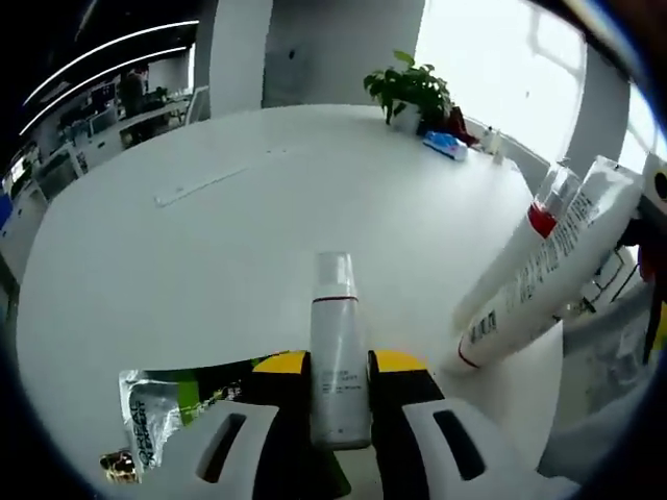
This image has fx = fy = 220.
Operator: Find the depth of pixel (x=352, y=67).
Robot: 190.6 cm
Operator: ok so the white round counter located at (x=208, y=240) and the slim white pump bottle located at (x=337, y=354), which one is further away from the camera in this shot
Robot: the white round counter
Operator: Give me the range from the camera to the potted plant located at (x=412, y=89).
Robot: 62.1 cm
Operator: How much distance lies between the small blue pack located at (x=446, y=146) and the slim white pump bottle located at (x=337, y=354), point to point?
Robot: 74.0 cm
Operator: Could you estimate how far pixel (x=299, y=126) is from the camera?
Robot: 59.5 cm
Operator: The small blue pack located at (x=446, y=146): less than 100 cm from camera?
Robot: yes
